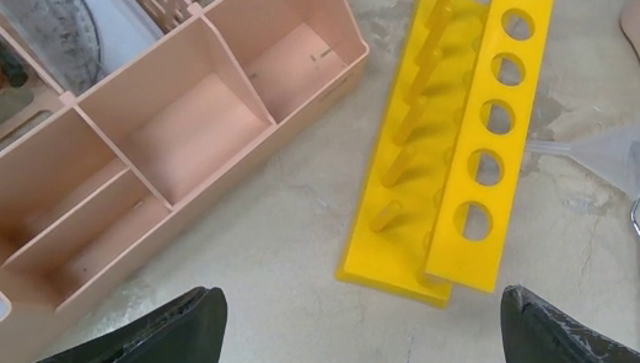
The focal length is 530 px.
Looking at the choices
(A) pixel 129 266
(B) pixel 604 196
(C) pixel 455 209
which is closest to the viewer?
(C) pixel 455 209

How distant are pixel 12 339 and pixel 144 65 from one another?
153mm

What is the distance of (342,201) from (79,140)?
6.35 inches

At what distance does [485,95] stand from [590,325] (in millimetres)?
191

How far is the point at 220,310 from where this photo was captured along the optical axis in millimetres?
149

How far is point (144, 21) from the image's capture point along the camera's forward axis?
332 millimetres

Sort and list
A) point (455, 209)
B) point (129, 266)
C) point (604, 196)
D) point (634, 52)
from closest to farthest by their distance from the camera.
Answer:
point (455, 209)
point (129, 266)
point (604, 196)
point (634, 52)

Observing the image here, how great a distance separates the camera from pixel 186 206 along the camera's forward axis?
319 mm

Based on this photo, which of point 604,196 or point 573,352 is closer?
point 573,352

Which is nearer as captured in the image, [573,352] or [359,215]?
[573,352]

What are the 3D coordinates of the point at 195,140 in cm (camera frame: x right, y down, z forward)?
(-7.6, -2.5, 34.4)

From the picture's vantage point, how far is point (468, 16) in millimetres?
394

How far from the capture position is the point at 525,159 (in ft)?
1.261

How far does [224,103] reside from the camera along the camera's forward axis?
35.1 centimetres

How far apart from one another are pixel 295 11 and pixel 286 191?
12.4 cm

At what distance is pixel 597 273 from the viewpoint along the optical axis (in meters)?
0.364

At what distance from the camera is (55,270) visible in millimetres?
329

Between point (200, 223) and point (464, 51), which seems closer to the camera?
point (200, 223)

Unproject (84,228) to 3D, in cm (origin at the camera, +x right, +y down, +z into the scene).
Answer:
(-13.1, 2.7, 31.4)

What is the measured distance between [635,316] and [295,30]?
0.327 metres

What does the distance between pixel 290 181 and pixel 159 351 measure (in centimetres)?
26.2

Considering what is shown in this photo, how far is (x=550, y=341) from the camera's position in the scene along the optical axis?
3.84 inches

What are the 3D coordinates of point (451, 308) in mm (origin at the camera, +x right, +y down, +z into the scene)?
(90, 87, 350)
